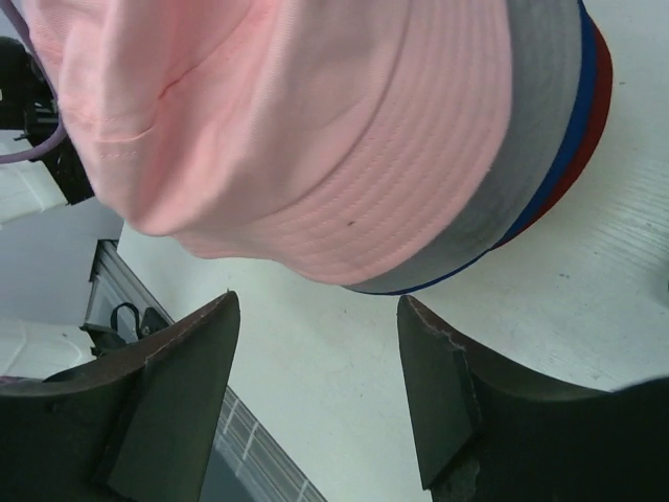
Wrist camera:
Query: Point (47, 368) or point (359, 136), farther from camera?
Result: Point (47, 368).
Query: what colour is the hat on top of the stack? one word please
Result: pink
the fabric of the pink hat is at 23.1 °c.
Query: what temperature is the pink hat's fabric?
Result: 23.1 °c
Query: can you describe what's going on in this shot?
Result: a stack of hats in different colours sits on a light surface, with a pink one on top and grey, blue and dark red edges showing below it. two dark gripper fingers reach in from the bottom of the view. off to the left, past the edge of the surface, there's some blurry equipment and a purple cable.
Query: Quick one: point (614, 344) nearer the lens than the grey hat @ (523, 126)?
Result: No.
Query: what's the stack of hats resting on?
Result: the hats are resting on a pale tabletop.
